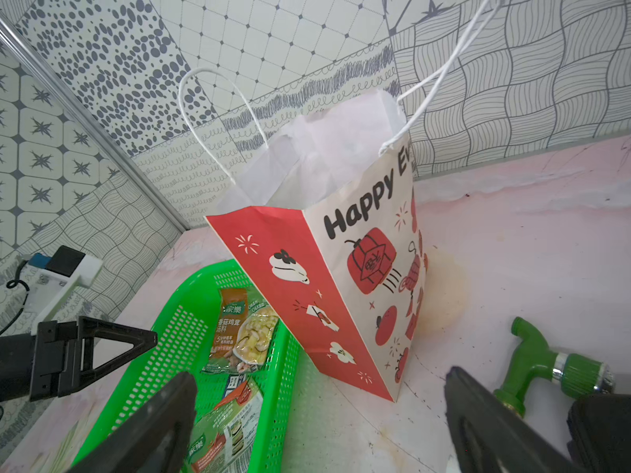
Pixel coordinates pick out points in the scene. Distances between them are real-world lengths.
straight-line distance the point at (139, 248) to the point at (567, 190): 104.4 cm.
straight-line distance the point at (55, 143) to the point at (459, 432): 97.4 cm.
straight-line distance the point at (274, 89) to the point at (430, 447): 60.7 cm.
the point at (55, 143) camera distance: 68.0 cm.
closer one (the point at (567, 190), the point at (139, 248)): The point at (567, 190).
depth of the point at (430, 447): 27.3 cm.
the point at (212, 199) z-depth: 84.0 cm.
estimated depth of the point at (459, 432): 8.7 cm.
